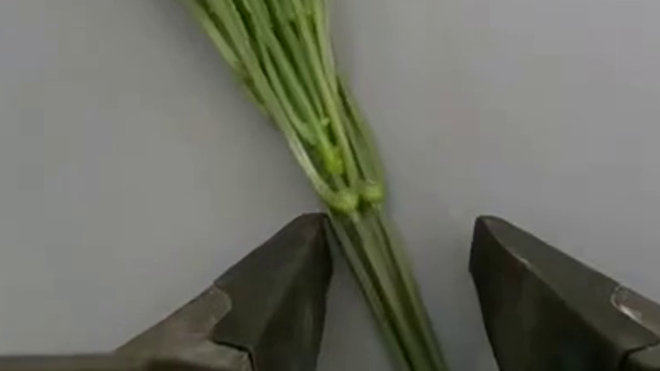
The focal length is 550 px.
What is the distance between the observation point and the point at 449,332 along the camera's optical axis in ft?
0.36

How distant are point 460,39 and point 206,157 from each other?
5.7cm

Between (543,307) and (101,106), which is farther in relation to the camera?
(101,106)

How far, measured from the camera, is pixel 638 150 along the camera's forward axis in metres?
0.11

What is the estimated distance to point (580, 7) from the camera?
11.2cm

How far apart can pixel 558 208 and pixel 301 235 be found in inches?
2.04

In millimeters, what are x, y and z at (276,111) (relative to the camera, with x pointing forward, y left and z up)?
(110, 11, 15)

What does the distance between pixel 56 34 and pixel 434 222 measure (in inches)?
3.42

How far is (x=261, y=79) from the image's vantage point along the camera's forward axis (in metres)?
0.11

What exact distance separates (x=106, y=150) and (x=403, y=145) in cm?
6.0

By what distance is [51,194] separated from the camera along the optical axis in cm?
11.1

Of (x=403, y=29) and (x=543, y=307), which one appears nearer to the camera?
(x=543, y=307)

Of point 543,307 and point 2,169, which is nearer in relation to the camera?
point 543,307

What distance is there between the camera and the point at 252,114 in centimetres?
11.3

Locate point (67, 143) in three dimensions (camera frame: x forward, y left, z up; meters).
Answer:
(0.112, 0.053, 0.009)

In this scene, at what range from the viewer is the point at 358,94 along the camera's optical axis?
0.11 metres

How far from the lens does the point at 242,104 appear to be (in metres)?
0.11

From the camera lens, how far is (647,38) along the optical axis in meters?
0.11

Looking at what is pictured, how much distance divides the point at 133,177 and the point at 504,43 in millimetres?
80

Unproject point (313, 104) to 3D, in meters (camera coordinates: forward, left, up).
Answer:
(0.111, 0.003, 0.016)

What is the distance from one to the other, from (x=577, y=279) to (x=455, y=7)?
0.06 m
